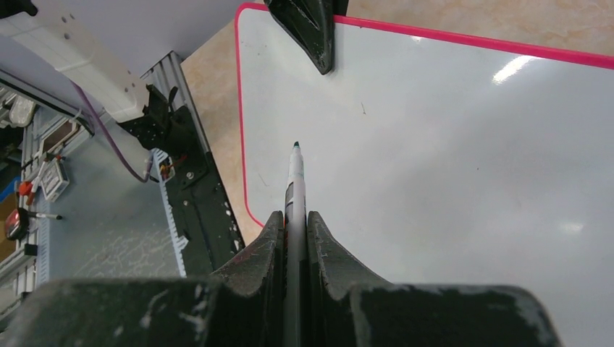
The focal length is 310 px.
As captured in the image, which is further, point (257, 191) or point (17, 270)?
point (17, 270)

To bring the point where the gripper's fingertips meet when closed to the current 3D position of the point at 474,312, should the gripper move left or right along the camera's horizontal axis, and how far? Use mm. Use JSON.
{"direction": "right", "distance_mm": 21}

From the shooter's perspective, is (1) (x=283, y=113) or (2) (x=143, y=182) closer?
(1) (x=283, y=113)

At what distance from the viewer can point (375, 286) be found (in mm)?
33

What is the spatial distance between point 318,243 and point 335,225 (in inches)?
10.03

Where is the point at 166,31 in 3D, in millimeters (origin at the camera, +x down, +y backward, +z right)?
(-352, -756, -344)

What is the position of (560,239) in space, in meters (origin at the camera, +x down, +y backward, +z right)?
(0.042, -0.204, 0.166)

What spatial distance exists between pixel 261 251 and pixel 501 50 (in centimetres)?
19.4

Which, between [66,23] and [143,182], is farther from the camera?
[143,182]

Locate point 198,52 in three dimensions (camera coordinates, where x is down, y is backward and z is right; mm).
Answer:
(-298, -751, -264)

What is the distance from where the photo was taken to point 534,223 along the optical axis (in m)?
0.210

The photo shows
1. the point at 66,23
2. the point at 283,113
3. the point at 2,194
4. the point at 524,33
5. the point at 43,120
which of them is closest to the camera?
the point at 283,113

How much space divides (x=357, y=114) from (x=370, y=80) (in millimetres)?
33

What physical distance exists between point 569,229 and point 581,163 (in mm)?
45

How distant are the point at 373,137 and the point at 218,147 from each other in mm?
407

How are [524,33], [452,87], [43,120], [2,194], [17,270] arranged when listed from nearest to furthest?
[452,87] < [524,33] < [17,270] < [43,120] < [2,194]

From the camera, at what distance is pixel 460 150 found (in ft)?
0.738

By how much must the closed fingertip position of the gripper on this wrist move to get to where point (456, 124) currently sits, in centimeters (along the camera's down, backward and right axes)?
(-5.7, -7.1, 10.9)

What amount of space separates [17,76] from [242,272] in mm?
914

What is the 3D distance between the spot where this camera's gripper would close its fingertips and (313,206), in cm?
21.7

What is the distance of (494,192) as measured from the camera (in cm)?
22.1

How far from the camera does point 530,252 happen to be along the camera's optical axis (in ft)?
0.712

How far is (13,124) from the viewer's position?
0.996 metres

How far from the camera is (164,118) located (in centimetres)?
55.6

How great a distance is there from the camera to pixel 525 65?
186 mm

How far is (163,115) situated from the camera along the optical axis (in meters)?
0.553

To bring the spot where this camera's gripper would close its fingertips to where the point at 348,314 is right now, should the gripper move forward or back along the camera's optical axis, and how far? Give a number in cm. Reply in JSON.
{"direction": "back", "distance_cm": 11.7}
